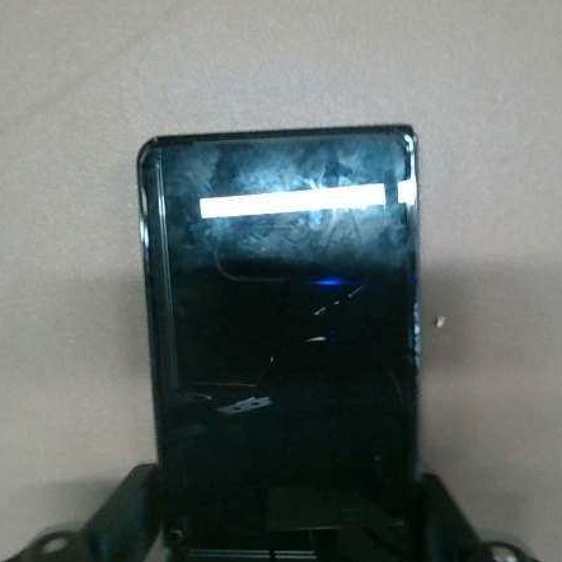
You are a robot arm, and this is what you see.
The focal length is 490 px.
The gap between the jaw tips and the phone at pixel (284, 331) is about 2.6 in.
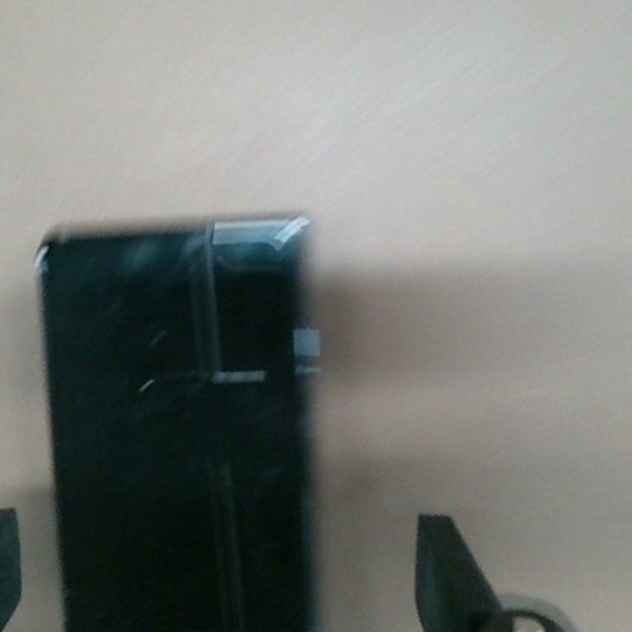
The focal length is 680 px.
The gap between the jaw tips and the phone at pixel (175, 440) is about 1.0 in.
